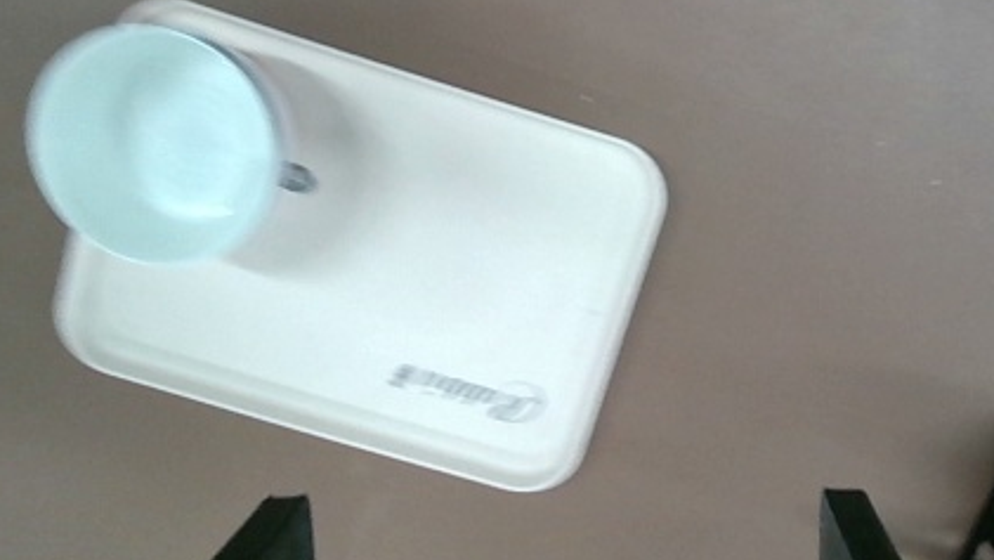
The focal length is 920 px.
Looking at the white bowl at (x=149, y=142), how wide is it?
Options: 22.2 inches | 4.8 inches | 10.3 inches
4.8 inches
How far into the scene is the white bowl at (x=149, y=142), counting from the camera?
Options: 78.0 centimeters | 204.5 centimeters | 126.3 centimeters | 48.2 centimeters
48.2 centimeters
